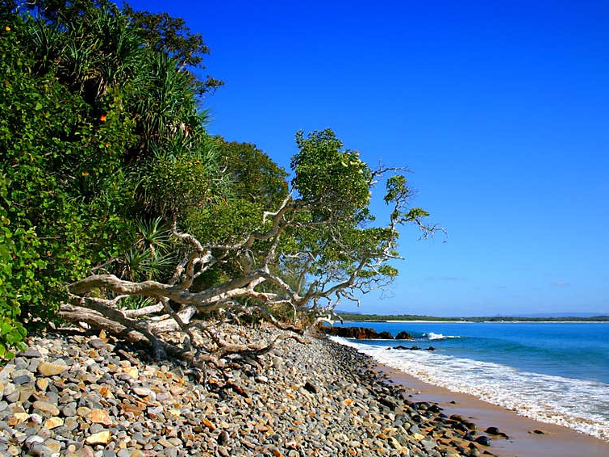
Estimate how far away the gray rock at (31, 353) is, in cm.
650.4
